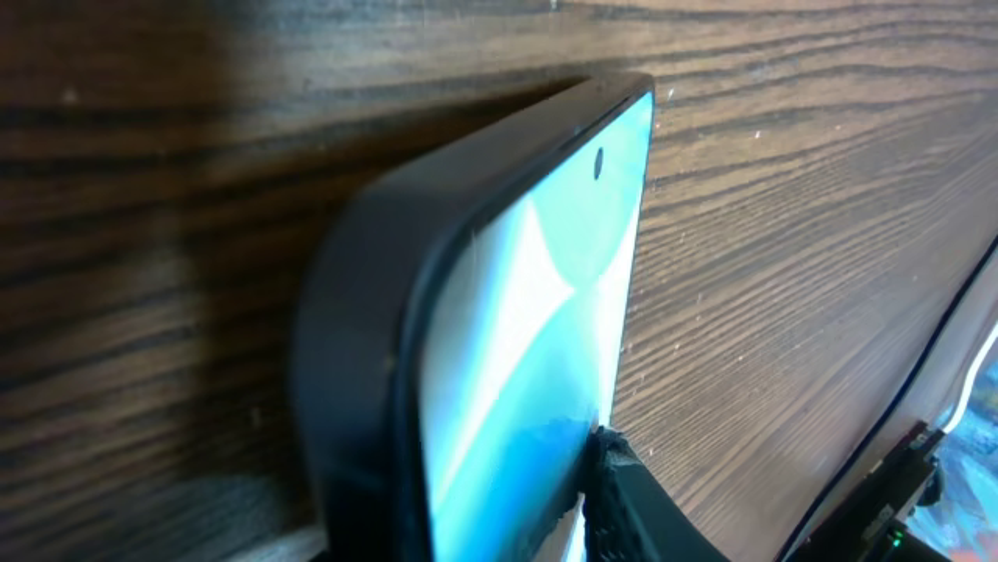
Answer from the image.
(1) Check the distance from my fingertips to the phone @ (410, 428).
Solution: Straight-line range from the fingertips to the phone @ (410, 428): 0.046 metres.
